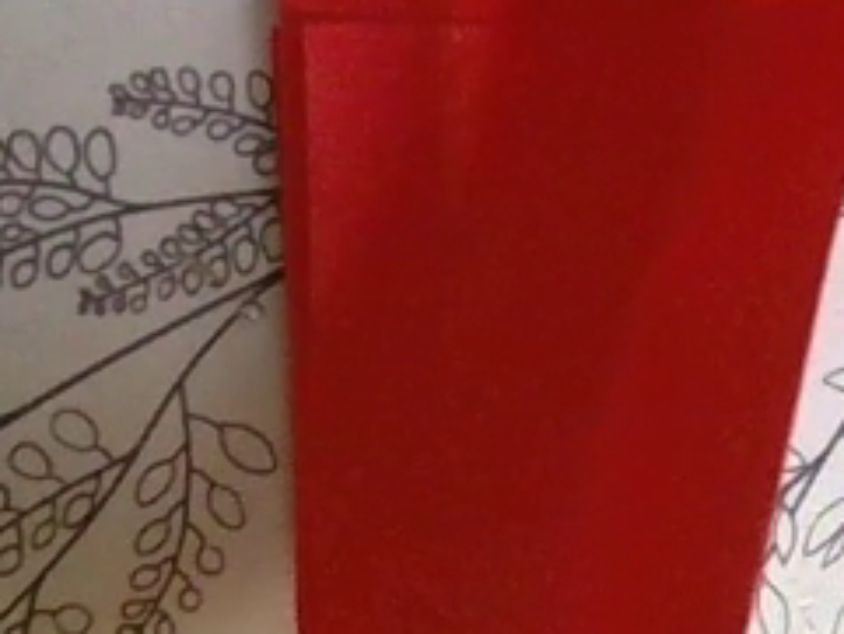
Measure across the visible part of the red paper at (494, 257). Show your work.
Actual size ~ 3.6 cm
Endpoints: (292, 261), (824, 253)
Size in pixels = sqrt((824 - 292)**2 + (261 - 253)**2) = 532 px
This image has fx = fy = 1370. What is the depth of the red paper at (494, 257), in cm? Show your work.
Depth = focal length * actual size / size in pixels = 1370 * 3.6 / 532 = 9.3 cm
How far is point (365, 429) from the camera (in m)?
0.09
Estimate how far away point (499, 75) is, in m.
0.10
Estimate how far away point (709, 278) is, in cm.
9.4
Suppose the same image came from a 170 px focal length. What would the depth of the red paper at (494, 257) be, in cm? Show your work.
Depth = focal length * actual size / size in pixels = 170 * 3.6 / 532 = 1.2 cm
